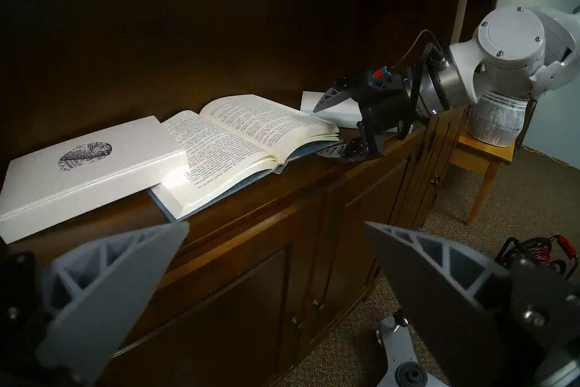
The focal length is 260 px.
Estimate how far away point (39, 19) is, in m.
0.299
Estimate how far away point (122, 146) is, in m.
0.354
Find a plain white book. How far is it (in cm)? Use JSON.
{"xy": [60, 182], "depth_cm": 28.2}
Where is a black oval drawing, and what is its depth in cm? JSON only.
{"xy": [91, 152], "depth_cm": 34.2}
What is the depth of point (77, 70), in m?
0.363
